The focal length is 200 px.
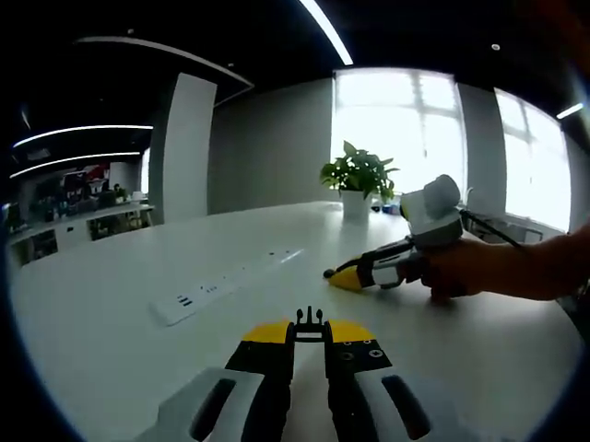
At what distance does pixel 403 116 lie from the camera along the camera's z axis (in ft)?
5.862

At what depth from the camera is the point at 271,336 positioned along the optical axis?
8.8 centimetres

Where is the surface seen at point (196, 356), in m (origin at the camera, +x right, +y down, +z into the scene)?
(-0.087, 0.102, 0.117)

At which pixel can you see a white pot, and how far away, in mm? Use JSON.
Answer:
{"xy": [358, 190], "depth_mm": 824}

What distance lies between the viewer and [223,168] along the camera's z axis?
282.2cm

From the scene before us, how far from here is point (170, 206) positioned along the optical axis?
5.978 feet

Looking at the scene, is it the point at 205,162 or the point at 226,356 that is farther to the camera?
the point at 205,162

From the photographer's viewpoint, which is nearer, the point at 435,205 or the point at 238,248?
the point at 435,205

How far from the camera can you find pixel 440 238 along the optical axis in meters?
0.180

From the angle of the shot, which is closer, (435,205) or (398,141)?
(435,205)

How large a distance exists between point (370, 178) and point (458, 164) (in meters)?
1.750

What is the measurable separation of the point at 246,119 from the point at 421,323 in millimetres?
3131

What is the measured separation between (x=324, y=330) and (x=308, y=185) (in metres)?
2.320

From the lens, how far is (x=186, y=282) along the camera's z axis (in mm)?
234

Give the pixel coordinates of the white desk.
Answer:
(111, 359)

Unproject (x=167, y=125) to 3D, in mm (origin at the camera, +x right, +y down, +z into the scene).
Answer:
(-1588, -1231, 1604)

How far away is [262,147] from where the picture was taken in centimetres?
249.8

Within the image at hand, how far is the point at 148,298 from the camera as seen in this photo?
0.575 feet

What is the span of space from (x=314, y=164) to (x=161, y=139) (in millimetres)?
1937
